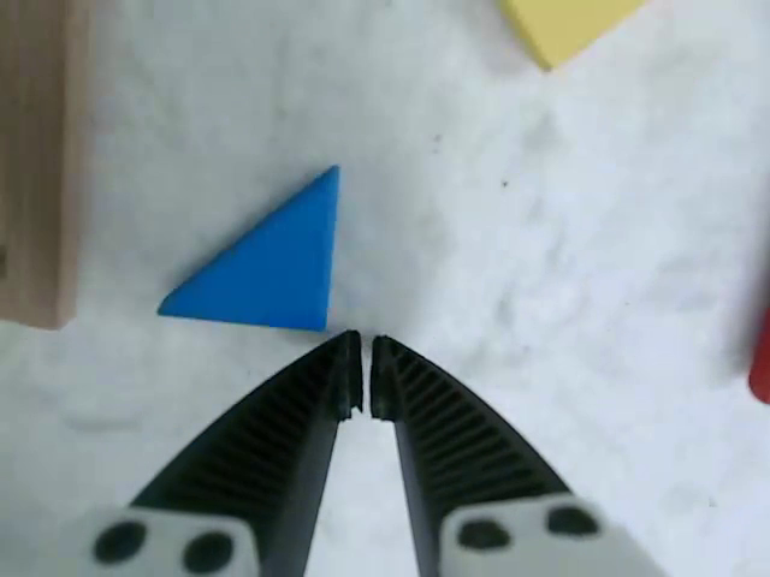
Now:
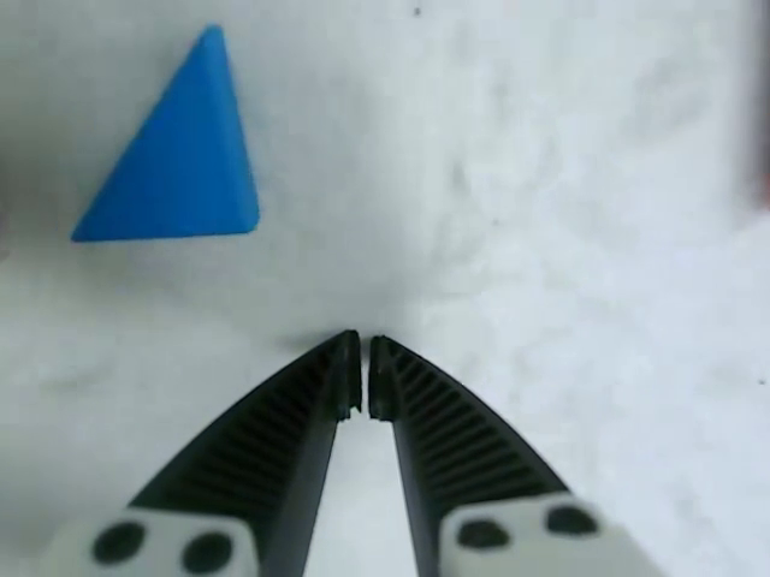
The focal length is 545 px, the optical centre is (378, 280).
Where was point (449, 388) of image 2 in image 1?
on the gripper
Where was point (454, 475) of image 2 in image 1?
on the gripper
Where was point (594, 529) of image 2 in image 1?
on the gripper
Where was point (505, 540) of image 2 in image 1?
on the gripper
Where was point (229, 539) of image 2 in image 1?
on the gripper
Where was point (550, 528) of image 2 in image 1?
on the gripper
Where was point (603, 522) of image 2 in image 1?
on the gripper
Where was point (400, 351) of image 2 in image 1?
on the gripper
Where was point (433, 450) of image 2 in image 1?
on the gripper
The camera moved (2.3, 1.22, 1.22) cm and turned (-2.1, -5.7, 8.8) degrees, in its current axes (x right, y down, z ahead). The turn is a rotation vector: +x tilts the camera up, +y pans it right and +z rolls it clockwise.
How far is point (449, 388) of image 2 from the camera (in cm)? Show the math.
Match in image 1: it moves with the camera, so can't triangulate
Estimated depth ≈ 11.0 cm
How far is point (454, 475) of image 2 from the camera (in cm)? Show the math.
Match in image 1: it moves with the camera, so can't triangulate
Estimated depth ≈ 9.0 cm
